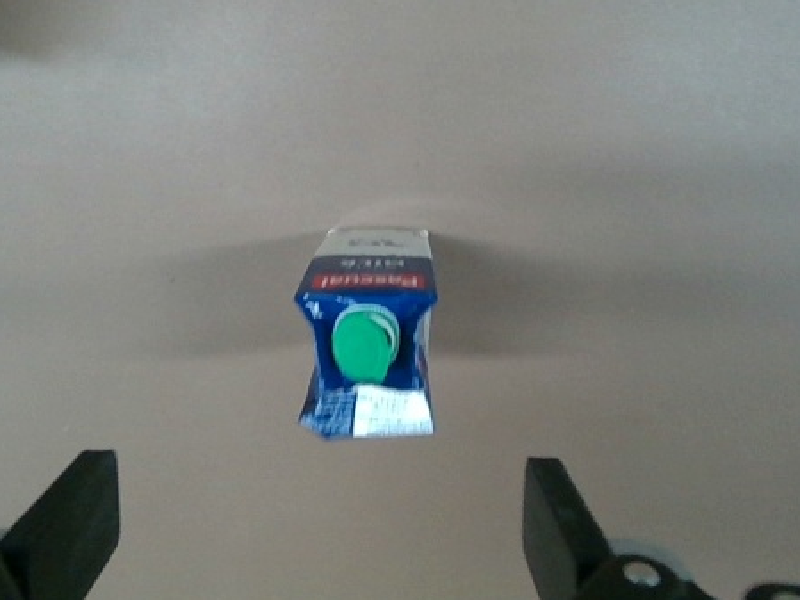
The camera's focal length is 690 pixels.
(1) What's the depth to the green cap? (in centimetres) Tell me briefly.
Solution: Looking through the camera, the green cap is about 32.8 cm away.
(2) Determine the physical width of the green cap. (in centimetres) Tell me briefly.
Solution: The breadth of the green cap is about 3.1 cm.
